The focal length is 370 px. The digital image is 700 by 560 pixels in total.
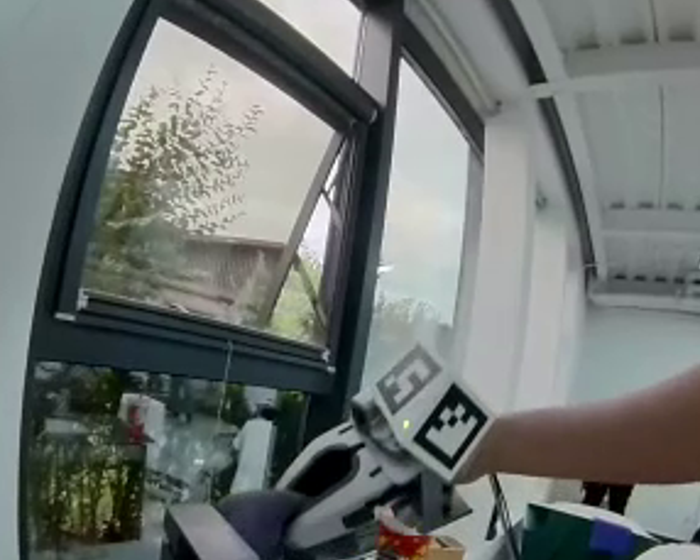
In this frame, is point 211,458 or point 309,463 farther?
point 211,458

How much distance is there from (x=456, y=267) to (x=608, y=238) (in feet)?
7.404

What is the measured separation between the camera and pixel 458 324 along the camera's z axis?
2022 mm

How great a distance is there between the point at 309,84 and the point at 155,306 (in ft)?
2.506

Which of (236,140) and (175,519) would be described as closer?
(175,519)

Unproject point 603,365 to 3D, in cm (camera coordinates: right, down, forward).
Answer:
(269.3, 72.0, 356.4)

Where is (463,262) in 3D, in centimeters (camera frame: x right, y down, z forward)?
(62.5, -10.9, 210.7)

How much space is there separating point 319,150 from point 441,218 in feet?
2.967

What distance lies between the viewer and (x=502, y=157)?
1.860 m

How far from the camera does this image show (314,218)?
1.100 metres

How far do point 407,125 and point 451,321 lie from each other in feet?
3.176

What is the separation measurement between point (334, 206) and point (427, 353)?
2.991 feet

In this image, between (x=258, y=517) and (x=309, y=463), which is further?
(x=309, y=463)

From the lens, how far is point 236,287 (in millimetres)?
865

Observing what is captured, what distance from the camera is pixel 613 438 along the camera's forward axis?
265mm

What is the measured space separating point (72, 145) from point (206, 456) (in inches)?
30.15

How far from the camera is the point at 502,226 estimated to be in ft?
5.693

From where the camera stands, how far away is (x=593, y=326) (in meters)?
3.789

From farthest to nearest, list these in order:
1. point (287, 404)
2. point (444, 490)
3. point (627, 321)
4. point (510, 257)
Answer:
point (627, 321)
point (510, 257)
point (287, 404)
point (444, 490)

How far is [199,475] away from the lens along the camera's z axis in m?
0.789

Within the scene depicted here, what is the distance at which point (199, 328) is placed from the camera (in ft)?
2.254

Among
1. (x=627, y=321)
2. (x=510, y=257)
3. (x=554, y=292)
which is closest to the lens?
(x=510, y=257)

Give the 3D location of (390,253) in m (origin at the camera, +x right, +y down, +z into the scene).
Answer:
(0.157, -0.107, 1.509)
